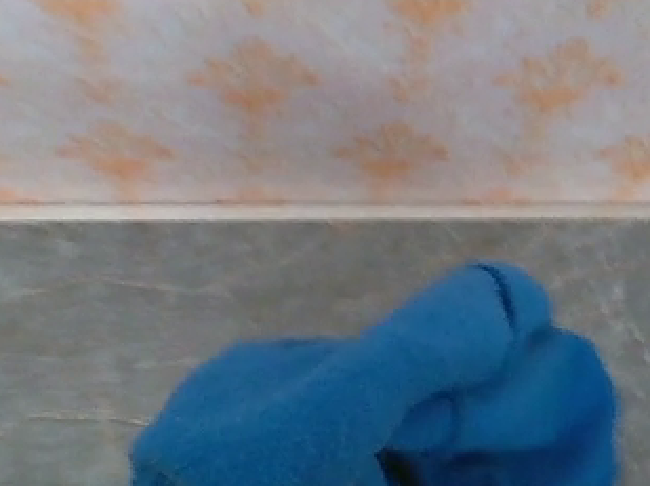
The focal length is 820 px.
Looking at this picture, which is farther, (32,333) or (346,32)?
(32,333)

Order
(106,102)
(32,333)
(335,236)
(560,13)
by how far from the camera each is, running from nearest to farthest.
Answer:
(560,13) → (106,102) → (32,333) → (335,236)

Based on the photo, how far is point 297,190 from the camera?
45.8 cm

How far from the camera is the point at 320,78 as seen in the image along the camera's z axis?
37.6 centimetres

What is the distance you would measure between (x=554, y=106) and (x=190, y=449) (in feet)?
1.184

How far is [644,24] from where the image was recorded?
355 mm

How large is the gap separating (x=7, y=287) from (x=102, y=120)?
4.13 inches

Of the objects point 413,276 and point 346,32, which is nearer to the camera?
point 346,32

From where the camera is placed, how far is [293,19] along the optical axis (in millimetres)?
340

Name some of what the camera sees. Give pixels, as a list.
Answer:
- t-shirt [480,402]

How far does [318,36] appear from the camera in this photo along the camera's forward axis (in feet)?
1.150

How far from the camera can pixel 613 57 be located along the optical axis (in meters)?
0.375

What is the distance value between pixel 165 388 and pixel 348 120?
0.161m

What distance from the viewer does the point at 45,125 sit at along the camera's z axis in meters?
0.396

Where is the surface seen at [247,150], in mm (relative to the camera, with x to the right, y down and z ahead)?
(-41, -48, 426)

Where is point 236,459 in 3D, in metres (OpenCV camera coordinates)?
(-0.008, 0.020, 0.078)

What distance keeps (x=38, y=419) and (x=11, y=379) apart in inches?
1.01

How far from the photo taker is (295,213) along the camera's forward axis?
0.457 m
